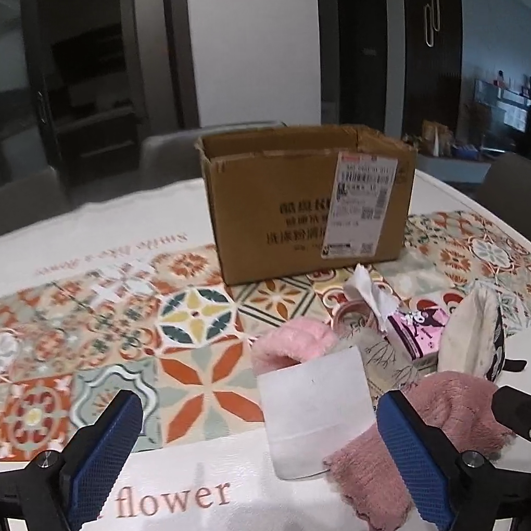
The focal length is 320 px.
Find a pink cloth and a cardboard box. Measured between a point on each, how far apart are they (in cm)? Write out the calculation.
Pink cloth: at (304, 338), depth ≈ 23.5 cm
Cardboard box: at (273, 183), depth ≈ 29.5 cm
Offset in the image plane ≈ 14.4 cm
Depth offset = 29.5 - 23.5 = 6.0 cm
Distance = √(offset in the image plane² + depth offset²) = √(14.4² + 6.0²) = 15.6 cm
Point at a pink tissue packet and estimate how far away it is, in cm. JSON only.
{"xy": [414, 331], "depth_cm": 26.6}
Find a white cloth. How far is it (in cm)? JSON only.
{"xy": [316, 404], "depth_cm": 20.3}
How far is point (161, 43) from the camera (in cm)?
104.8
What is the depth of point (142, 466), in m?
0.216
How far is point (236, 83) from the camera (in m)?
1.175
